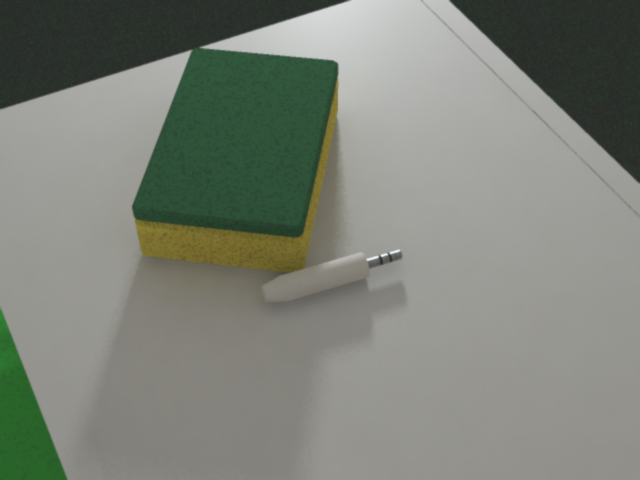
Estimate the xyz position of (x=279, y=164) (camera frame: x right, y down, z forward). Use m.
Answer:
(-0.014, -0.027, 0.353)

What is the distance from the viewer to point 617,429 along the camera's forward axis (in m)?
0.311

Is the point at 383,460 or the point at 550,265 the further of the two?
the point at 550,265

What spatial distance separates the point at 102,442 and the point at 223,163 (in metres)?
0.106

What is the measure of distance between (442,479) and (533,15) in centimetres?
251.0

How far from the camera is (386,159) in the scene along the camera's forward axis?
0.392 m

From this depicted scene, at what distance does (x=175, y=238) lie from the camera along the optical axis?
34.6 cm

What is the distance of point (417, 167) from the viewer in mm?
389

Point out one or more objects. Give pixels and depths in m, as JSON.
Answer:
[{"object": "sponge", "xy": [240, 161], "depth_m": 0.354}]

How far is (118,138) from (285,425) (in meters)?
0.151

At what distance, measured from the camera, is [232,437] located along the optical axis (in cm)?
30.9

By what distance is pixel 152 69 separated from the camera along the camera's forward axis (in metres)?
0.430

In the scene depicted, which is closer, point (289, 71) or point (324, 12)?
point (289, 71)

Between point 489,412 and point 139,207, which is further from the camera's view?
point 139,207

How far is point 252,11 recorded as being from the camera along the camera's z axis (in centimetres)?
267.4

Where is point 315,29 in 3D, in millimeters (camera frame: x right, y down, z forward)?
(-2, -95, 449)

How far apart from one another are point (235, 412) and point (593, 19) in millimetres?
2532

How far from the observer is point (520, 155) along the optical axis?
39.4cm
